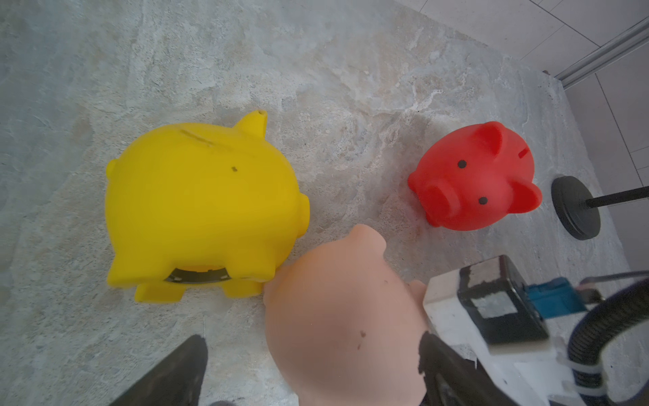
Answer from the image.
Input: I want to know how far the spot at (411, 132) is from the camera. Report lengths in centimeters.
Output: The camera is separated from the spot at (411, 132) by 30.8 cm.
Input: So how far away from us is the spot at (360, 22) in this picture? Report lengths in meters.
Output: Relative to the camera, the spot at (360, 22) sits at a depth of 0.329 m.
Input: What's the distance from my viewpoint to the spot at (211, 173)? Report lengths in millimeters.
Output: The camera sees the spot at (211, 173) at a depth of 115 mm.
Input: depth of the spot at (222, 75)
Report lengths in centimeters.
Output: In this image, the depth of the spot at (222, 75) is roughly 23.1 cm.
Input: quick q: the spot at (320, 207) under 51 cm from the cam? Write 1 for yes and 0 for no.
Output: 1
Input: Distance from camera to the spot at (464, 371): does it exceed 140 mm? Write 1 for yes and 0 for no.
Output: 0
